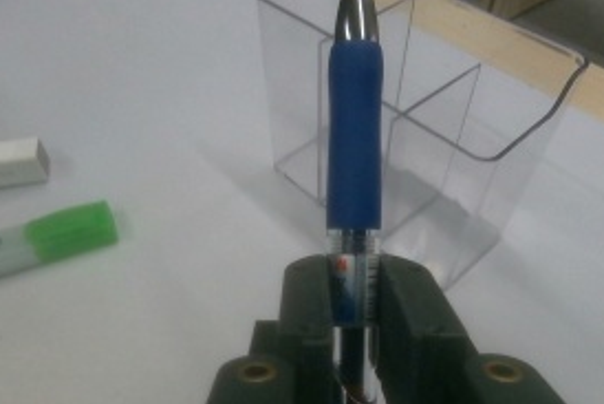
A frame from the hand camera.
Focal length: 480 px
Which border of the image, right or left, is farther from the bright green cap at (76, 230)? Right
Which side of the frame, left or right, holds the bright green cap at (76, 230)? Left
